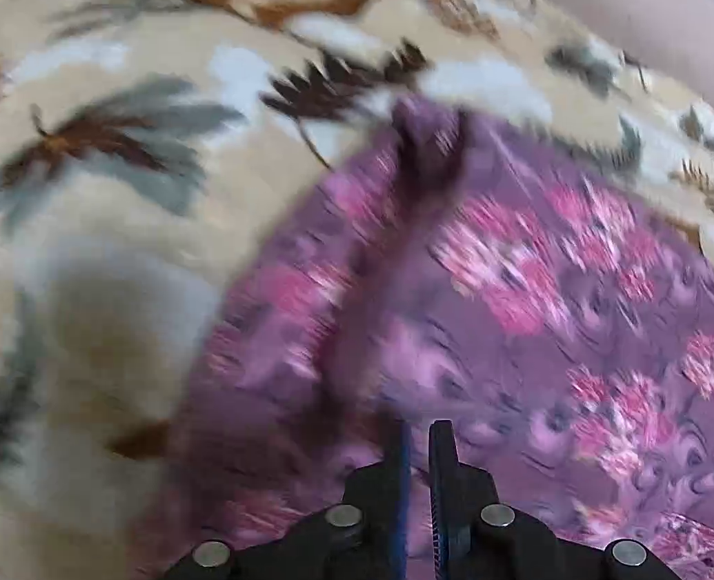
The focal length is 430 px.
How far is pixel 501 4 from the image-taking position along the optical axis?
421 millimetres

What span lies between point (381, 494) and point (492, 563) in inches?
1.15

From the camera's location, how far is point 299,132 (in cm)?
25.2

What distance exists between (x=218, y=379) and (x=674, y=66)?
26.44 inches

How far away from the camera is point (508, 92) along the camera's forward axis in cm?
32.2

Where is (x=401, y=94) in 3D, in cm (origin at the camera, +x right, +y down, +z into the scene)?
(2.9, -14.5, 28.9)

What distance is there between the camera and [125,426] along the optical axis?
0.492 ft

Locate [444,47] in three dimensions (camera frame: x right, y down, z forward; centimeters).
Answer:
(7.0, -22.0, 33.2)

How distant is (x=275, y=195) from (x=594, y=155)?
0.272 m

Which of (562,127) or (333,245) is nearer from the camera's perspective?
(333,245)

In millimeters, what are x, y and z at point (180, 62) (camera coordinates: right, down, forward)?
(-130, -163, 254)

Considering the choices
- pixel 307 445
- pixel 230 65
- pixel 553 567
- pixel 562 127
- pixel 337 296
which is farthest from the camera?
pixel 562 127

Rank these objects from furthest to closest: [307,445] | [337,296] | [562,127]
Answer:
[562,127], [337,296], [307,445]

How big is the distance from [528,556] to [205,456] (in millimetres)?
122

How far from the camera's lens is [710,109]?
1.429ft

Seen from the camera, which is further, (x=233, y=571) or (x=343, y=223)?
(x=343, y=223)

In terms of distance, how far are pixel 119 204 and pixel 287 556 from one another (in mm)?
176

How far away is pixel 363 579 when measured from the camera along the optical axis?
2.47 inches

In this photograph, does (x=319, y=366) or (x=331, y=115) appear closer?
(x=319, y=366)

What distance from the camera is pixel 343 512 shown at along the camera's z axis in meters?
0.077

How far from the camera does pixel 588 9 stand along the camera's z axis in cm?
41.1

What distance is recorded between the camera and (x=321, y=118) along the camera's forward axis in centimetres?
26.2

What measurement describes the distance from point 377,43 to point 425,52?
4.4 centimetres
